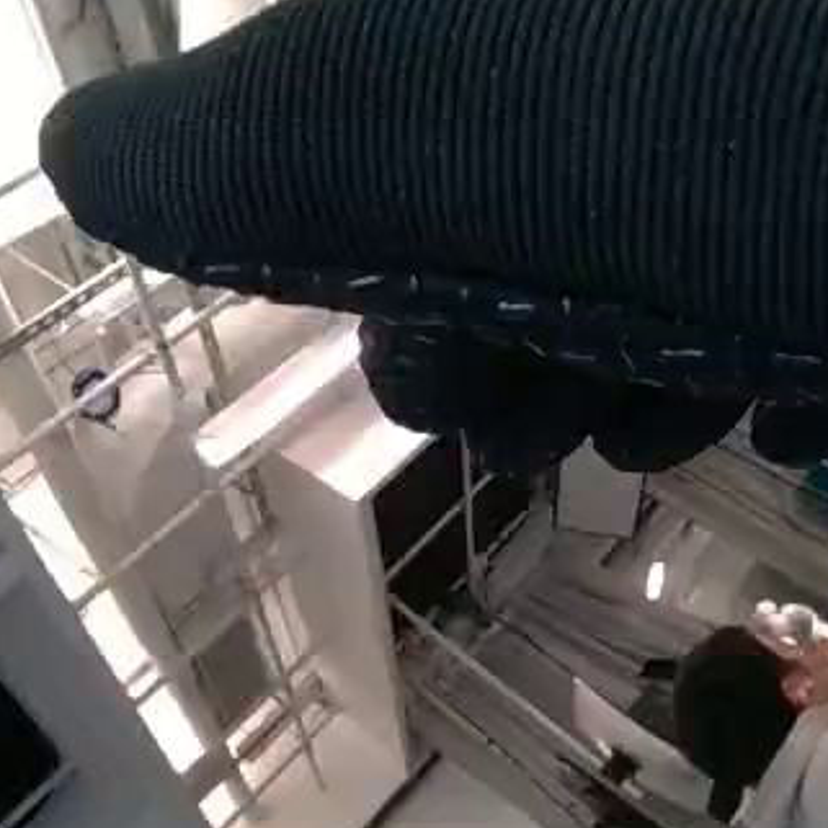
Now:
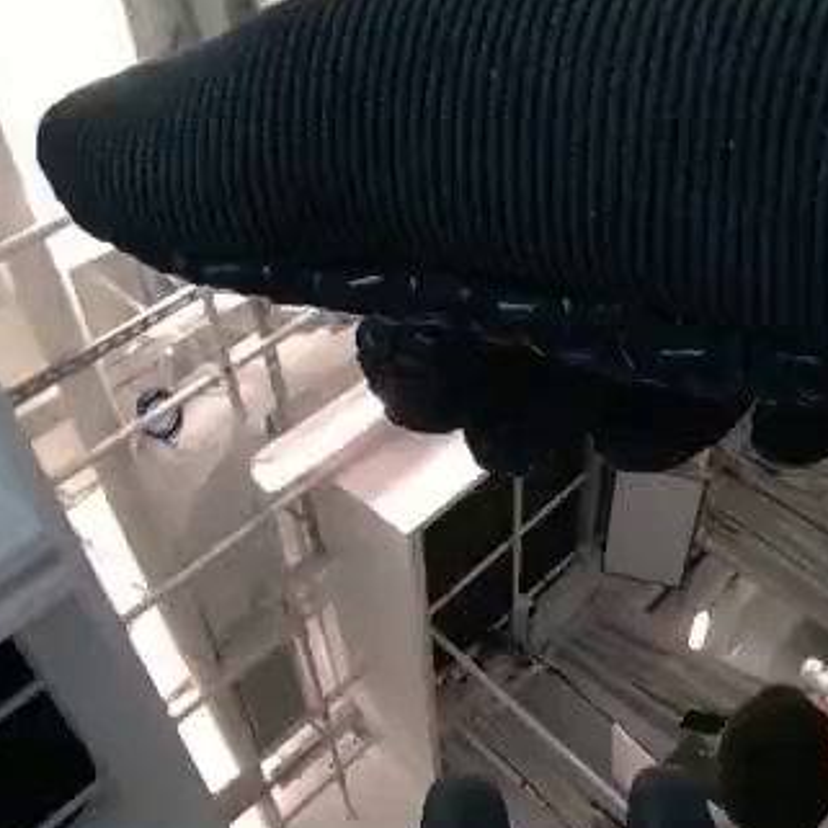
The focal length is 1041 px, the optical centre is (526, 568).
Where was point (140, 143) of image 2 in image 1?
on the gripper
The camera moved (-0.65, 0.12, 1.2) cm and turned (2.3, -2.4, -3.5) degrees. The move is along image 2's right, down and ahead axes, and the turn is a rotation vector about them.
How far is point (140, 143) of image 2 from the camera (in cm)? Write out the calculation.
Match in image 1: it moves with the camera, so can't triangulate
Depth by eye ≈ 8.1 cm
